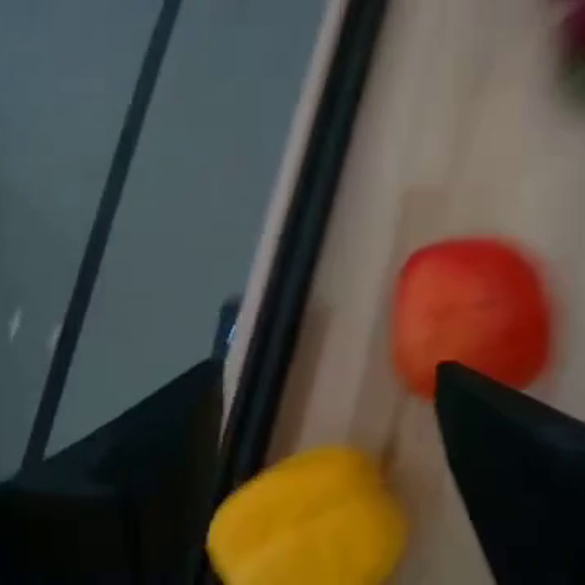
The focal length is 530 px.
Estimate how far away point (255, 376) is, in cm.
28.9
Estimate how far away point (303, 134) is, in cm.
30.5
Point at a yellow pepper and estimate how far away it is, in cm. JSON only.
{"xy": [307, 528], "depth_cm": 22.0}
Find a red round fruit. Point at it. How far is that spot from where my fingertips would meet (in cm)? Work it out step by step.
Where the fingertips would meet: at (340, 389), depth: about 11.0 cm
Red round fruit: at (470, 311), depth: about 20.1 cm
Forward = object depth - fingertip depth = 20.1 - 11.0 = 9.1 cm
Right of the fingertips: about 5.8 cm
Down from the fingertips: about -1.4 cm
Distance = sqrt(forward^2 + right^2 + down^2) = sqrt(9.1^2 + 5.8^2 + (-1.4)^2) = 10.9 cm
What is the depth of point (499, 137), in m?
0.273
